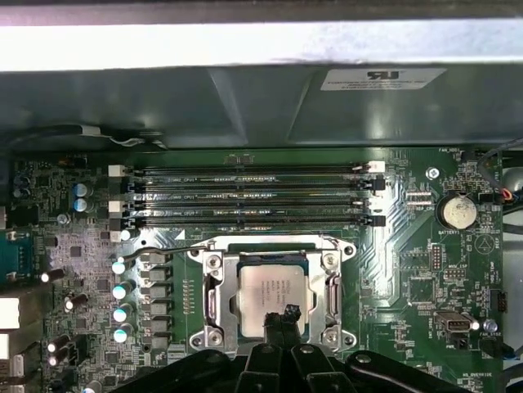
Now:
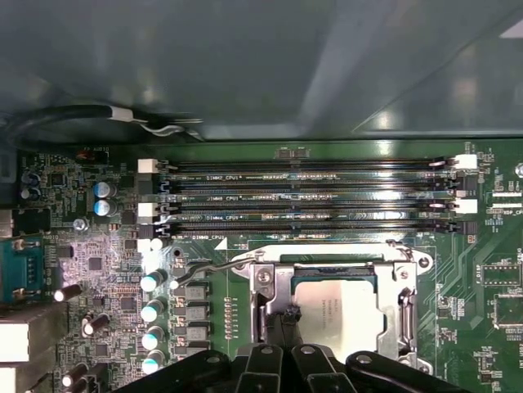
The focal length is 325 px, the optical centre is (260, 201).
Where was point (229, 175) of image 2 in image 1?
[186, 178]
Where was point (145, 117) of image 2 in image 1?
[112, 132]
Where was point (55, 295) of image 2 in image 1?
[42, 276]
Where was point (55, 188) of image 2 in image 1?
[42, 189]
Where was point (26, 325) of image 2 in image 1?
[17, 299]
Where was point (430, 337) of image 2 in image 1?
[354, 313]
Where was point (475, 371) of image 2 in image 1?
[392, 341]
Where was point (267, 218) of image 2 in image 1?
[218, 213]
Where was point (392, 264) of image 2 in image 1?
[321, 252]
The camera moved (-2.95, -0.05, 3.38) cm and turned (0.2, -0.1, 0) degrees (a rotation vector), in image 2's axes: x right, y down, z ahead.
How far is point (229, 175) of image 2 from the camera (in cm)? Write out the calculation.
In image 1: (186, 178)
Lens distortion: small
Corrected for the turn = (186, 178) rotated by (-0.2, 0.1, 0) degrees = (187, 179)
Parallax in x = 187 - 229 = -42 px
Pixels from centre = 187 - 260 = -73 px
Depth = (focal length × move right - pixels from centre × move ahead) / parallax = (325 × (-2.95) - (-73) × 3.38) / (-42) = (-958.75 - (-246.74)) / (-42) = -712.01 / (-42) = 17.0 cm
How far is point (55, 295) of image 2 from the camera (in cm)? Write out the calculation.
In image 1: (42, 276)
Lens distortion: small
Corrected for the turn = (42, 276) rotated by (-0.2, 0.1, 0) degrees = (43, 277)
Parallax in y = 277 - 295 = -18 px
Pixels from centre = 277 - 201 = 76 px
Depth = (focal length × move down - pixels from centre × move ahead) / parallax = (325 × (-0.05) - 76 × 3.38) / (-18) = (-16.25 - 256.88) / (-18) = -273.13 / (-18) = 15.2 cm
